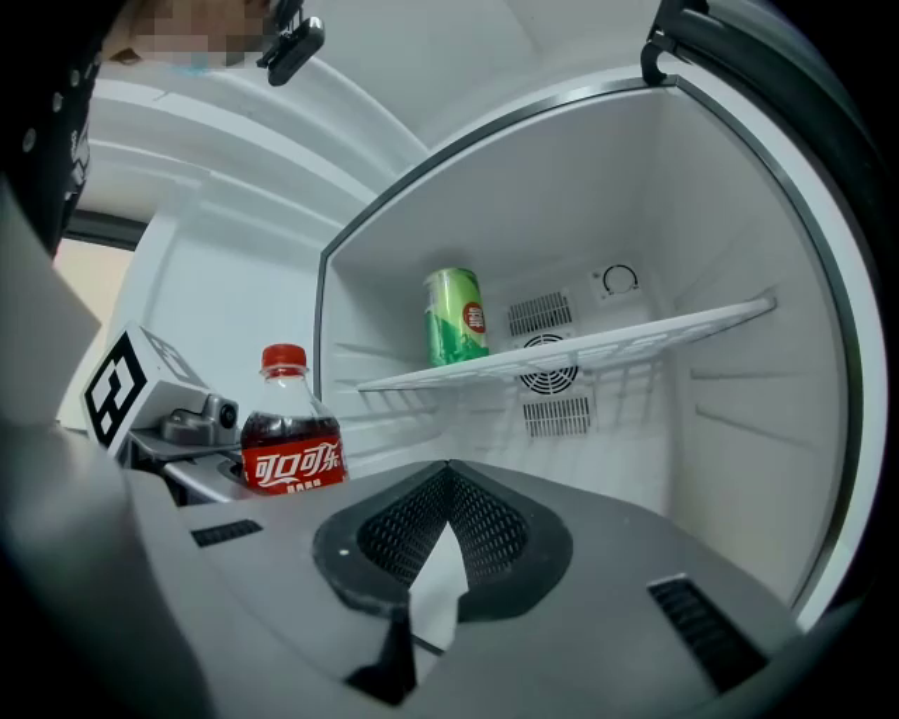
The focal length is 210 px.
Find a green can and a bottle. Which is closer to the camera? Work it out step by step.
Green can: pixel (457, 316), depth: about 20.2 cm
Bottle: pixel (291, 448), depth: about 8.5 cm
Comparison: 8.5 < 20.2
Closer to the camera: bottle
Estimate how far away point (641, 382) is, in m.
0.207
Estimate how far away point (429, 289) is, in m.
0.219
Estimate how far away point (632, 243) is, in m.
0.200
